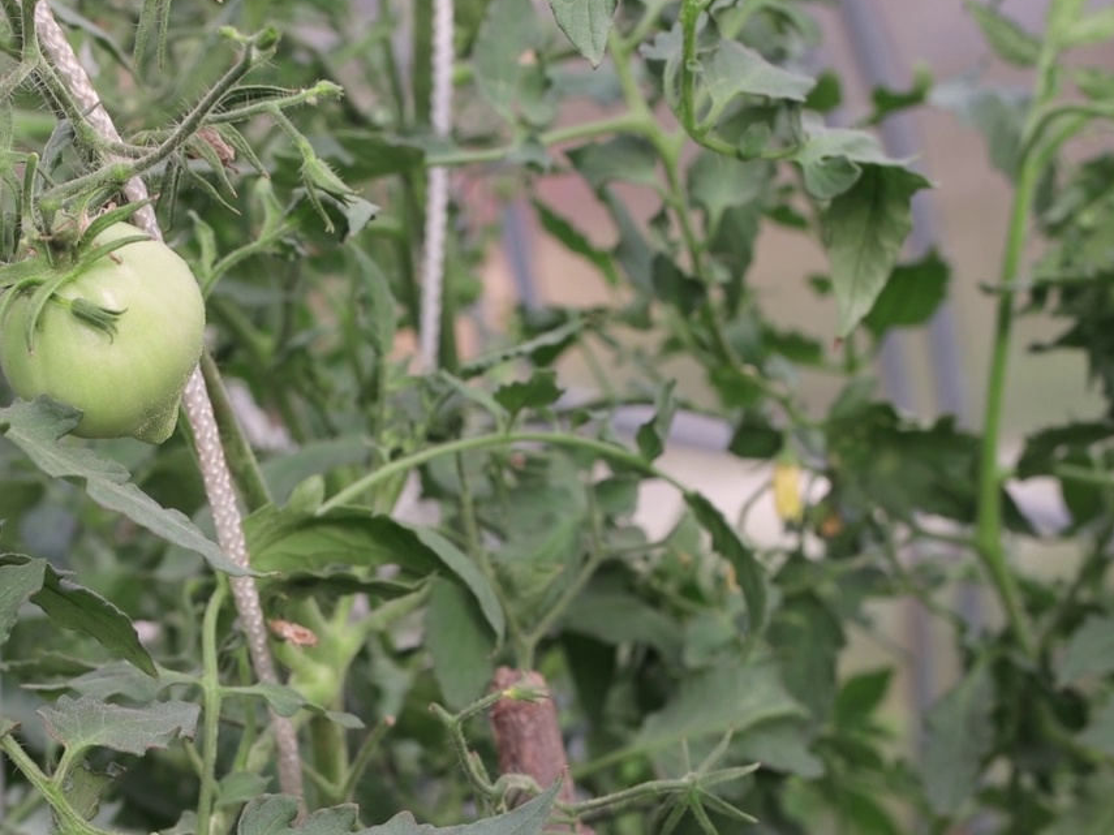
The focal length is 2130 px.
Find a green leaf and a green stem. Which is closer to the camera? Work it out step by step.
Green leaf: pixel (50, 595), depth ≈ 61.4 cm
Green stem: pixel (996, 409), depth ≈ 108.5 cm
Compare the depths: 61.4 < 108.5
Answer: green leaf
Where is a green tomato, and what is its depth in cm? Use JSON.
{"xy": [120, 356], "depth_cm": 58.6}
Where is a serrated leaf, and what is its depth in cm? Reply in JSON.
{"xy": [97, 474], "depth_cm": 57.6}
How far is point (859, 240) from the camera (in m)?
0.76
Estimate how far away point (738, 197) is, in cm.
96.3
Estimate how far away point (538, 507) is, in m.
0.88
